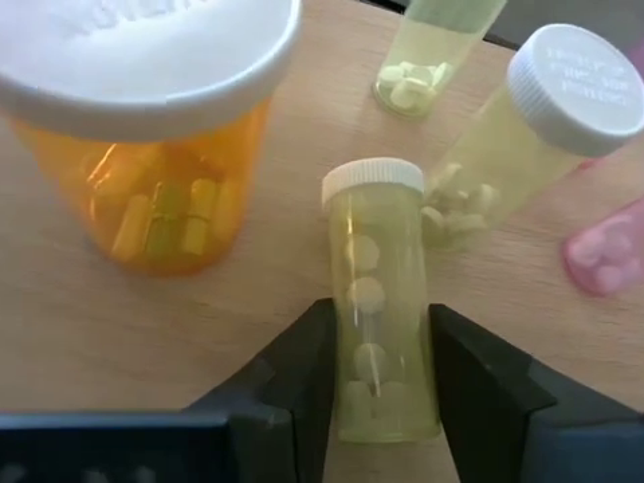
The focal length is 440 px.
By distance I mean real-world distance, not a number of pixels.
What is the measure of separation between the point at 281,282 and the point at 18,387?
0.060 m

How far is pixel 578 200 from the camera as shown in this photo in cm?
14.2

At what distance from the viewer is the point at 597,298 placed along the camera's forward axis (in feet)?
0.425

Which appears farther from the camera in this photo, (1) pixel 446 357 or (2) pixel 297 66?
(2) pixel 297 66

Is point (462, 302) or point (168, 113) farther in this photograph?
point (462, 302)

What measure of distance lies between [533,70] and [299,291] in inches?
2.81

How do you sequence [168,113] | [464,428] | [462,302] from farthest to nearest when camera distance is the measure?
[462,302] → [464,428] → [168,113]

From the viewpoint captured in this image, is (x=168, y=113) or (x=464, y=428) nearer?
(x=168, y=113)

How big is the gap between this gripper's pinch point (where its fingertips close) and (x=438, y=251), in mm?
29

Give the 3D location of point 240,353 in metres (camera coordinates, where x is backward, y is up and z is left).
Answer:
(-0.103, -0.026, 0.019)

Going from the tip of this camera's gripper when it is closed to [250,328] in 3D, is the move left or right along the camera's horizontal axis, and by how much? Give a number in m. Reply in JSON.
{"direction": "left", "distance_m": 0.032}

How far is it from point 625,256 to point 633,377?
35 millimetres

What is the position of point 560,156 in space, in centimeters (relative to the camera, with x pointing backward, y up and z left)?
(-7.8, 1.6, -4.4)

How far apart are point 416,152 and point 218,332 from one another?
0.080 meters

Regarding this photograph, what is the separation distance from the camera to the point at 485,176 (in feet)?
0.305

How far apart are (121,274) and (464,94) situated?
0.403 feet

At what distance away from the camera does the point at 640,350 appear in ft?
0.410

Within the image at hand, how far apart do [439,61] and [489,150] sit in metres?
0.054

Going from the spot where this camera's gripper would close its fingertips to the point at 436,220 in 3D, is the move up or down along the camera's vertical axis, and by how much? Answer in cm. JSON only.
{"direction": "up", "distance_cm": 2.6}

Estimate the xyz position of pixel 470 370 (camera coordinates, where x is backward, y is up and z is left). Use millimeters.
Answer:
(-75, -23, -26)

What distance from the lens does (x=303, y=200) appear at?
12.2 centimetres

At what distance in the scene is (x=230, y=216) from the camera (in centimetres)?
10.4

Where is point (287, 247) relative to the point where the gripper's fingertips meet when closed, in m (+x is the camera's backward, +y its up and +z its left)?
(-0.007, 0.019, 0.024)

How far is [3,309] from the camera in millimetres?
97

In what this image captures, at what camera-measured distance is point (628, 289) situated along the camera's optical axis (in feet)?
0.427

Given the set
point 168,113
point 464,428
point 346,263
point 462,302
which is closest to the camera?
point 168,113

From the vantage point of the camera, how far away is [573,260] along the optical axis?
0.130 metres
